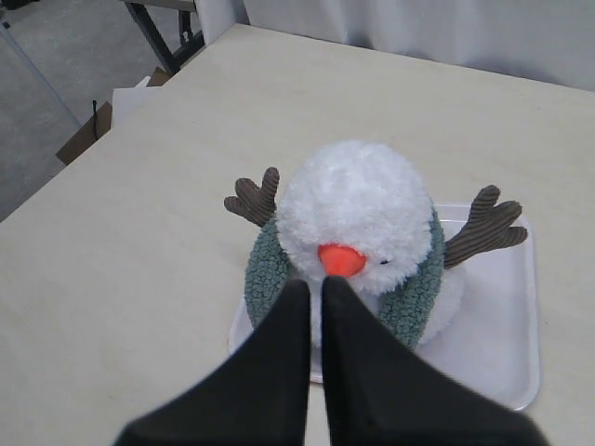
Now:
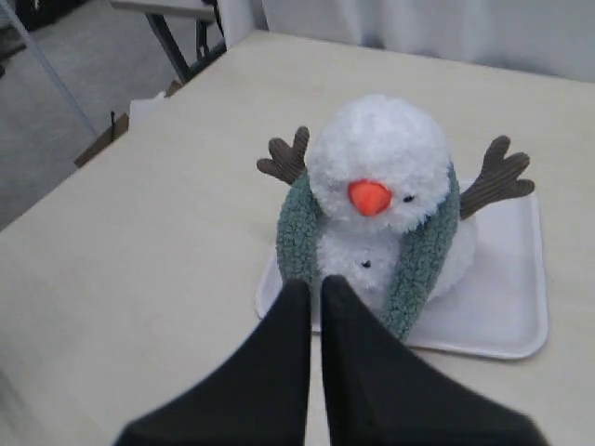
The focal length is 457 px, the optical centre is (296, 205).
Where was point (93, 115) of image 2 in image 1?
[80, 98]
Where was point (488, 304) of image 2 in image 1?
[475, 351]
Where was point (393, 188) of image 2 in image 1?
[367, 253]
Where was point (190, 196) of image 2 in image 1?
[164, 216]
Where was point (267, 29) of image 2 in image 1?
[248, 23]
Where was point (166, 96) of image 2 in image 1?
[149, 85]
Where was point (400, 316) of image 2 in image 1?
hidden
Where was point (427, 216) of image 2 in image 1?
[406, 278]
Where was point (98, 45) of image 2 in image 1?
[83, 23]
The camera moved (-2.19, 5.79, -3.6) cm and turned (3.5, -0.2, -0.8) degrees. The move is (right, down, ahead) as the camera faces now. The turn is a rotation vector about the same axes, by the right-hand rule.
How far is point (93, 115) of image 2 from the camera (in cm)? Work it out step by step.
In image 1: (80, 98)
Lens distortion: small
Without the rotation = (80, 98) rotated by (-3.5, 0.2, 0.8) degrees = (86, 124)
Disparity in y = 124 - 115 = 9 px, too small to triangulate
Depth by eye ~ 255.7 cm
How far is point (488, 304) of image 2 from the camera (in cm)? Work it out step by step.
In image 1: (475, 351)
Lens distortion: small
Without the rotation = (475, 351) rotated by (-3.5, 0.2, 0.8) degrees = (479, 385)
Disparity in y = 385 - 304 = 81 px
Pixels from centre = 385 - 205 = 180 px
Depth = (focal length * move down - pixels from centre * move ahead) / disparity = (457 * 5.79 - 180 * (-3.6)) / 81 = (2646.03 - (-648)) / 81 = 3294.03 / 81 = 40.7 cm
